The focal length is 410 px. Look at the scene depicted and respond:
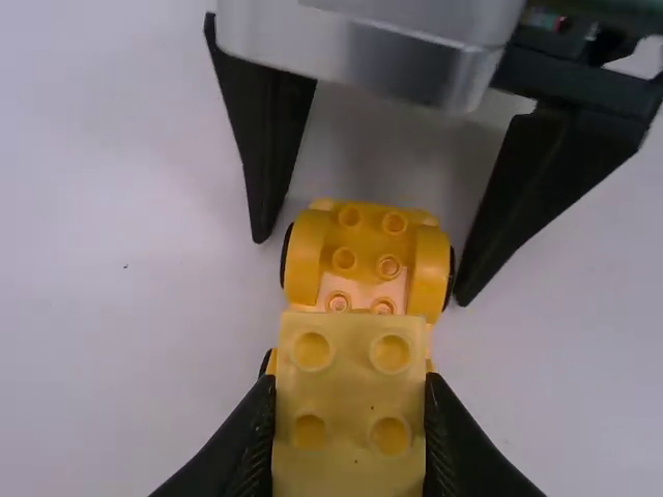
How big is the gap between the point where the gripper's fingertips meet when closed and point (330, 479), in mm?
17

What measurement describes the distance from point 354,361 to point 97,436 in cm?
12.7

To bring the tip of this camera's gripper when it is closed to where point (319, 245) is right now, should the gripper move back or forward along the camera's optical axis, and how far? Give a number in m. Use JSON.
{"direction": "forward", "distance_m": 0.040}

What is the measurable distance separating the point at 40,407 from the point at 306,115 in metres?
0.156

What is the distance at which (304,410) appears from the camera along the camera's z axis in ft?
0.277

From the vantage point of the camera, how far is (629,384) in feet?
0.507

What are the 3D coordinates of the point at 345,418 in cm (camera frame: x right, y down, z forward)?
(0.1, 3.5, 8.6)

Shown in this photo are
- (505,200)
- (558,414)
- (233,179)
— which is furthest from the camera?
(233,179)

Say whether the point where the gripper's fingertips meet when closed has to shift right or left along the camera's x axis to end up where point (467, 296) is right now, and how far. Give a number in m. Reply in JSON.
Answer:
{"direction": "right", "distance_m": 0.046}

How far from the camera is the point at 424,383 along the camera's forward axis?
0.283ft

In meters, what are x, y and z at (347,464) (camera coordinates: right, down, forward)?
(0.001, 0.044, 0.084)

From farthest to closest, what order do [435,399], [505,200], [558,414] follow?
[558,414], [505,200], [435,399]

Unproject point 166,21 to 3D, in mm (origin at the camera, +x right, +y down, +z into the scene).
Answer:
(-85, -113, 195)

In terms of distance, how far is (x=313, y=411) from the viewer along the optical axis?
0.085m

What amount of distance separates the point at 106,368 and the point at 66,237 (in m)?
0.059

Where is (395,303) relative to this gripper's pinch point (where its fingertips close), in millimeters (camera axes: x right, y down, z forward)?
(18, -17, 40)

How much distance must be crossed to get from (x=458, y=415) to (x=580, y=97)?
0.276 ft

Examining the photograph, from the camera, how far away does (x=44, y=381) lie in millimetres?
159

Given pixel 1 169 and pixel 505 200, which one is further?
pixel 1 169

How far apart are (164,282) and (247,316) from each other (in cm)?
3.8

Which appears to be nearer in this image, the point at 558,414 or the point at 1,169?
the point at 558,414

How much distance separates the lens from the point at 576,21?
96 mm

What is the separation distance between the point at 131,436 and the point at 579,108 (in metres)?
0.186

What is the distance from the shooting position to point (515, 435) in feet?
0.497

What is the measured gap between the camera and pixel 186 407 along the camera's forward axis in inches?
6.13

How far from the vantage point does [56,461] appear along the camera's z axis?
153 mm

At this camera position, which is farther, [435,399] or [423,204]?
[423,204]
